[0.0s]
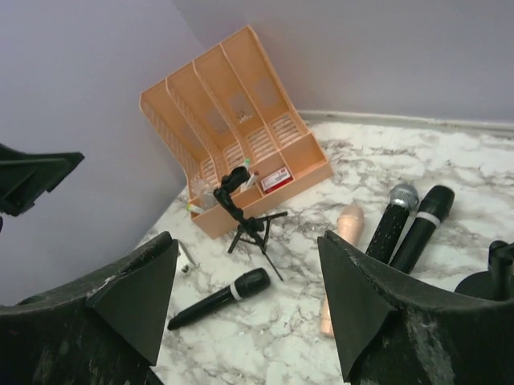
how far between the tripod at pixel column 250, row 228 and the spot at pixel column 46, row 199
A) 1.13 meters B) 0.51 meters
B
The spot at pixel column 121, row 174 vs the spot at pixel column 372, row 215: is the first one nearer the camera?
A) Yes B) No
B
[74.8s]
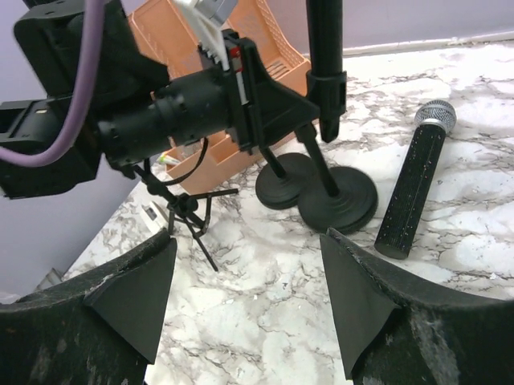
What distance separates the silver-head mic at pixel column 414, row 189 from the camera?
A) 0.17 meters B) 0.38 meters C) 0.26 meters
B
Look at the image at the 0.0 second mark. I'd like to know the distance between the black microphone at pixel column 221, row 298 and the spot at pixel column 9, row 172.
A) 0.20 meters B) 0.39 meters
B
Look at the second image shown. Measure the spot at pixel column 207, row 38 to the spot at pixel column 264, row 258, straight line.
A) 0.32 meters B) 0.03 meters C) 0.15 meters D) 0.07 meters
A
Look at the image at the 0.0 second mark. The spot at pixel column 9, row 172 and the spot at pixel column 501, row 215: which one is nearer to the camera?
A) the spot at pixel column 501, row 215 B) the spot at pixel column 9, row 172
B
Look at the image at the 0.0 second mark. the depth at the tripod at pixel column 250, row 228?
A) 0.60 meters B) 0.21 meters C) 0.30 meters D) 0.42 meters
A
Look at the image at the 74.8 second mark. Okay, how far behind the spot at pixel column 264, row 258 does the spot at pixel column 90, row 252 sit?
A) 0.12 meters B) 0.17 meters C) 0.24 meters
C
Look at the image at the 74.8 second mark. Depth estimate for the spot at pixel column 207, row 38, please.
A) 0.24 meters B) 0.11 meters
A
